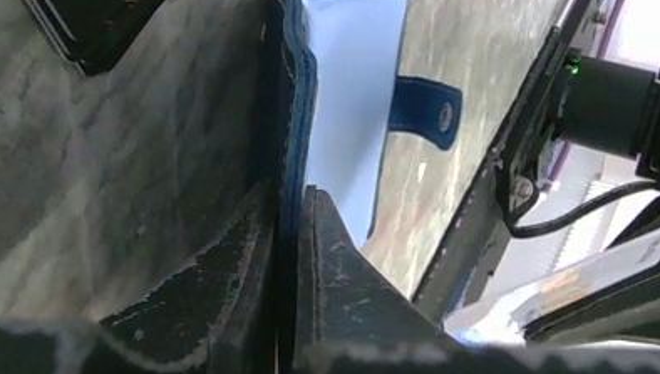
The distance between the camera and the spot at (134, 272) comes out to 17.4 cm.
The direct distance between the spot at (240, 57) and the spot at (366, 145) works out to 6.6 cm.
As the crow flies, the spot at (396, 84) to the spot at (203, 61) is 9.3 cm.
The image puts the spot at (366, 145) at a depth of 23.6 cm.
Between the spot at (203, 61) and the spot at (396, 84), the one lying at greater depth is the spot at (396, 84).
